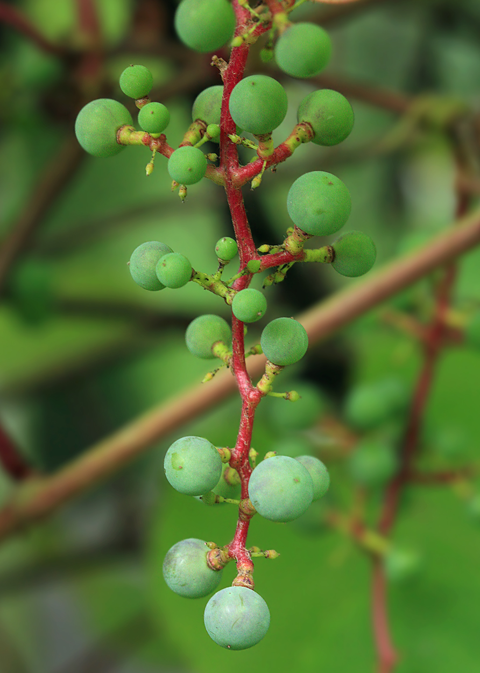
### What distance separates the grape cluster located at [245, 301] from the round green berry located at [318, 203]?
1.7 cm

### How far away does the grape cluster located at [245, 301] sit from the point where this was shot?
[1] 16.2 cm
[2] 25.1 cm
1

